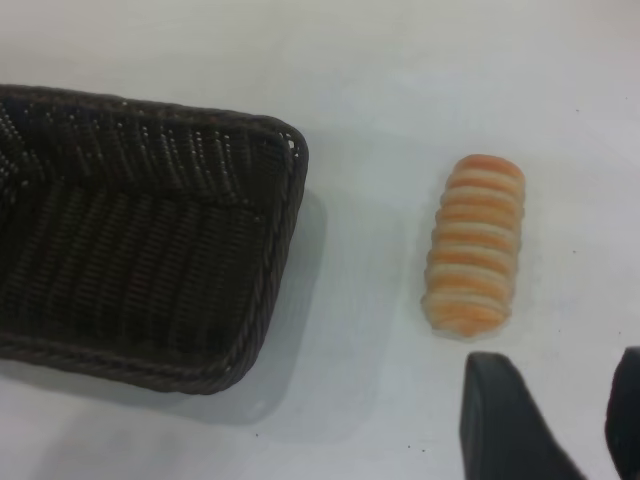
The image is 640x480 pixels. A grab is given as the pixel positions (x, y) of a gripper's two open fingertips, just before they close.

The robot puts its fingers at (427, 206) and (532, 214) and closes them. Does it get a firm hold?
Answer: Yes

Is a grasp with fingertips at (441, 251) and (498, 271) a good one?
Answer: No

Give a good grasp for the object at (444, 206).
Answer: [[416, 239], [530, 258]]

